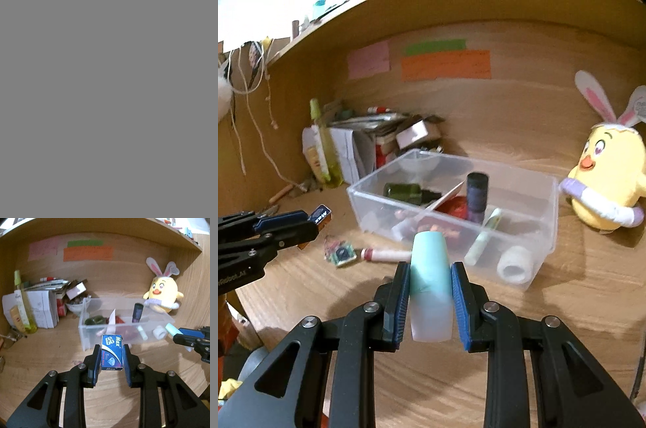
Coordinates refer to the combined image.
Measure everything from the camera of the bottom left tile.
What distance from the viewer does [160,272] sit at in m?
0.381

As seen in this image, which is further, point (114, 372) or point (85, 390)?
point (114, 372)

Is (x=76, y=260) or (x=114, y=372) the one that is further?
(x=76, y=260)

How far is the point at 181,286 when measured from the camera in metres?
0.346

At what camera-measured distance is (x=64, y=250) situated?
0.304m

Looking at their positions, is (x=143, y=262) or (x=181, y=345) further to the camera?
(x=143, y=262)

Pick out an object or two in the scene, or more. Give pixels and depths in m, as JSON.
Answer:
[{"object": "blue box", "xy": [111, 352], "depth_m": 0.122}]

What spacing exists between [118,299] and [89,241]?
0.279m

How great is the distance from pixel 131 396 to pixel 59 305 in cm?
35.0

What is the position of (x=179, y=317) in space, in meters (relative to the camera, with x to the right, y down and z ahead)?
(0.371, -0.029, 0.394)

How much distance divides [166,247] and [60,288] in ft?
1.811

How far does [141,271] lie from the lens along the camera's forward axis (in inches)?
16.33

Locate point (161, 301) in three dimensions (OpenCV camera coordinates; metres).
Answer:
(0.228, -0.089, 0.346)

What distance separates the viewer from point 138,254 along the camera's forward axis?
14.33 inches

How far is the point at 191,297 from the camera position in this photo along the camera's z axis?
302mm

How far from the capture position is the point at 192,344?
0.107 metres

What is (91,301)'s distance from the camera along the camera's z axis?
1.101 ft

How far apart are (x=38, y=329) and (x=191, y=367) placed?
50.7 centimetres
